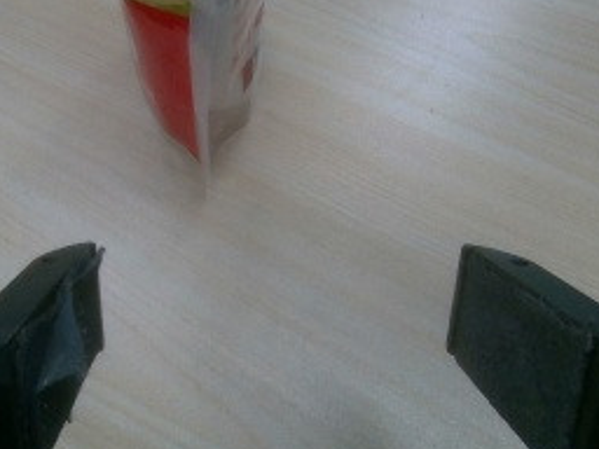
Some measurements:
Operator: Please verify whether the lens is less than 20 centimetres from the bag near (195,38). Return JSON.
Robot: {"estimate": true}
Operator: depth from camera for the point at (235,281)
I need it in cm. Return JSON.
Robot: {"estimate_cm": 15.2}
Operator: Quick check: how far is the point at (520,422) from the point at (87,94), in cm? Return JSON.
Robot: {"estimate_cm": 17.9}
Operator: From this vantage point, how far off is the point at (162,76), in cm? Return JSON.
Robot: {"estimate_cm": 14.7}
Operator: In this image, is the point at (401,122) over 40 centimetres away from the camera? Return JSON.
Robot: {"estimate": false}
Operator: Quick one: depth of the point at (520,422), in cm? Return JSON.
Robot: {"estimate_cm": 8.2}
